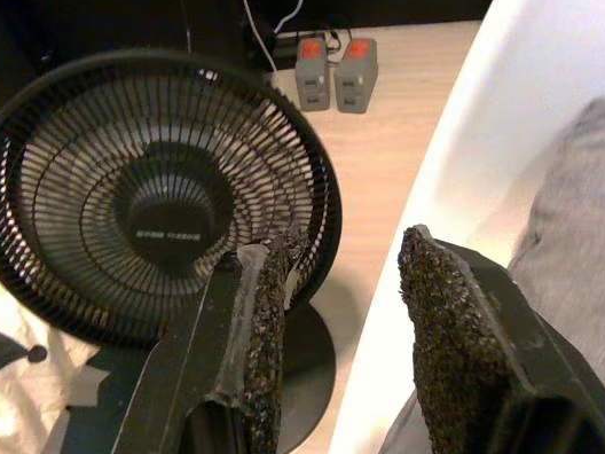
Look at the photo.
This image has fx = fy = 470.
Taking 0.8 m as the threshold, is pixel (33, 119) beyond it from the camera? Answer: No.
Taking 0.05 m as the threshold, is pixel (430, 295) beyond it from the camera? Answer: Yes.
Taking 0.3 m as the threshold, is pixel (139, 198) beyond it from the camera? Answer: Yes.
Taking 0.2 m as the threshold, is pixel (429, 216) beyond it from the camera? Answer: Yes.
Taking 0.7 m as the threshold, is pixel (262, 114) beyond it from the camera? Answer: No.
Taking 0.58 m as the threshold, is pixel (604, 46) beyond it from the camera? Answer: No.
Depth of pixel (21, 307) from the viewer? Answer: 0.455 m.
